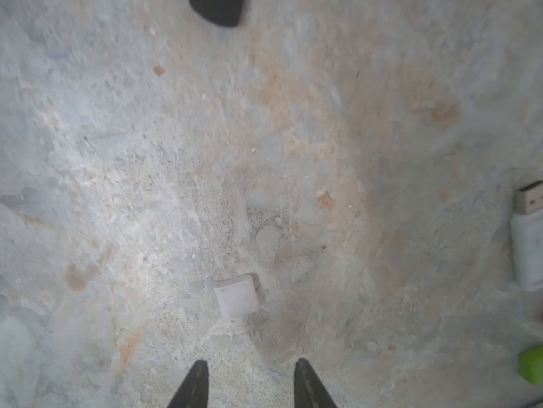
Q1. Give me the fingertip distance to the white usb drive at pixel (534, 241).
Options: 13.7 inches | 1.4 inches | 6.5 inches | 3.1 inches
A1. 6.5 inches

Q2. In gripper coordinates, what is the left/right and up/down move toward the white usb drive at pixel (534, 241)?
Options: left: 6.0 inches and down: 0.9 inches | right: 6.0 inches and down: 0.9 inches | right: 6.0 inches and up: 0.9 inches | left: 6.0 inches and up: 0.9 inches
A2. right: 6.0 inches and up: 0.9 inches

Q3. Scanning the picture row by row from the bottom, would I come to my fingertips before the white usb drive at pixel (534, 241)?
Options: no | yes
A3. yes

